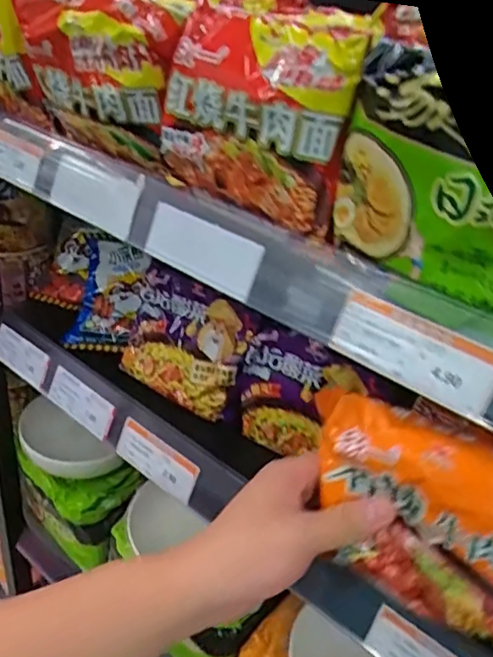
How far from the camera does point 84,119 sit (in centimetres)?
43.5

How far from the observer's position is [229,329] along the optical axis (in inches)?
22.04

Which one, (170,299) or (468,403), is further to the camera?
(170,299)

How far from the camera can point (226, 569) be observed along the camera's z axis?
35.0 cm

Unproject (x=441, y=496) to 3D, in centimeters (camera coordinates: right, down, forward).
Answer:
(10.6, 9.1, 32.5)

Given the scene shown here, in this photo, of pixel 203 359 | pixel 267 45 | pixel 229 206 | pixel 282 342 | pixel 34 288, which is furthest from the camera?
pixel 34 288

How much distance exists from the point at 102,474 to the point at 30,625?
1.459 feet

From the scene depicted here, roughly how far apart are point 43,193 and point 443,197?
35.2cm

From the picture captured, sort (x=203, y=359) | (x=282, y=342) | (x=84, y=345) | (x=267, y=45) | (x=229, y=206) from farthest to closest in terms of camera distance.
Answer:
(x=84, y=345), (x=203, y=359), (x=282, y=342), (x=229, y=206), (x=267, y=45)

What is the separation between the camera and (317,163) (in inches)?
13.62

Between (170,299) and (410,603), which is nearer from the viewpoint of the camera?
(410,603)

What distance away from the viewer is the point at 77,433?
0.788 metres

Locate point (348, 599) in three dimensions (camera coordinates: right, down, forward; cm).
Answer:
(7.6, 20.3, 44.8)

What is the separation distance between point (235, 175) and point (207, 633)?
48.8 cm

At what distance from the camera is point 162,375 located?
59.1 centimetres

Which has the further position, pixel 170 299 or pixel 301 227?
pixel 170 299

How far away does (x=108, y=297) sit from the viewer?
681 millimetres

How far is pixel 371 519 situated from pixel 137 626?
15.1cm

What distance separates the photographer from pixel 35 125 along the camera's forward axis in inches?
20.08

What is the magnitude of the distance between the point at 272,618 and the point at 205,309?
0.335 m

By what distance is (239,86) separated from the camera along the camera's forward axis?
347mm

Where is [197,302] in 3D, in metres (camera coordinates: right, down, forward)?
(-0.047, -0.025, 0.573)
